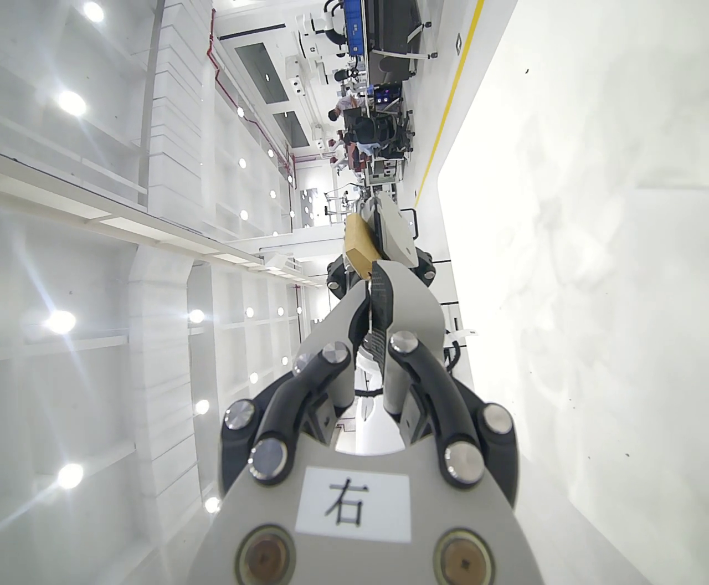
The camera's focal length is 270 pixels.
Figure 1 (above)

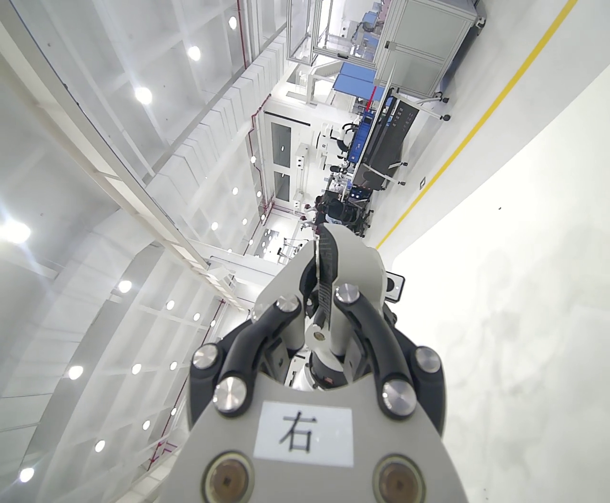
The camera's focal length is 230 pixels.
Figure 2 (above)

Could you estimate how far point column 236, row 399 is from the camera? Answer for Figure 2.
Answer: 0.068 metres
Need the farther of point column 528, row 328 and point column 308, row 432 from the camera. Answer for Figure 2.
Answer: Point column 528, row 328
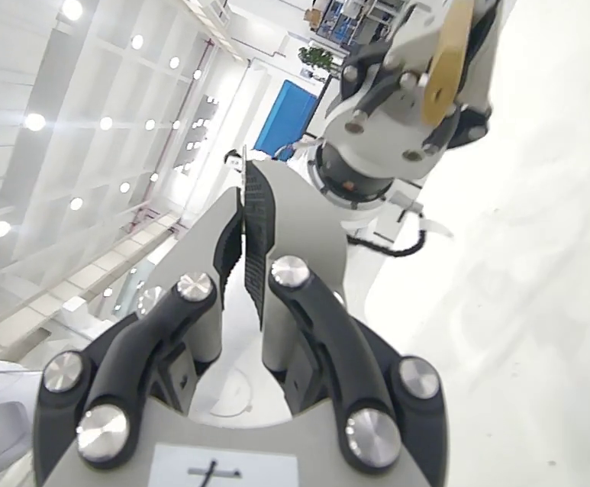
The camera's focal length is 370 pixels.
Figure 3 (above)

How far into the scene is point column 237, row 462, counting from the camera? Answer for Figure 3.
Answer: 0.071 metres
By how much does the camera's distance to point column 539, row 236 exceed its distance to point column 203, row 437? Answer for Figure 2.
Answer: 0.199 metres
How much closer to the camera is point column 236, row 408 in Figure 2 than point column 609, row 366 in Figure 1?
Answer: 0.167 metres
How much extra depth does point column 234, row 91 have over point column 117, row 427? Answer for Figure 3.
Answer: 6.863 metres
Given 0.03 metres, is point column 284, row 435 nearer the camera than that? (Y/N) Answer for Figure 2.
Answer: N
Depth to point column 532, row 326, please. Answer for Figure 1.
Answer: 0.358 metres
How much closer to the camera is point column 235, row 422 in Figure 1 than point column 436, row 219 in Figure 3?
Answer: 0.501 metres
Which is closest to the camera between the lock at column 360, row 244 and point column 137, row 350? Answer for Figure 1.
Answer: The lock at column 360, row 244
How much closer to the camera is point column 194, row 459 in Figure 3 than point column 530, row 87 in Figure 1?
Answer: 0.222 metres
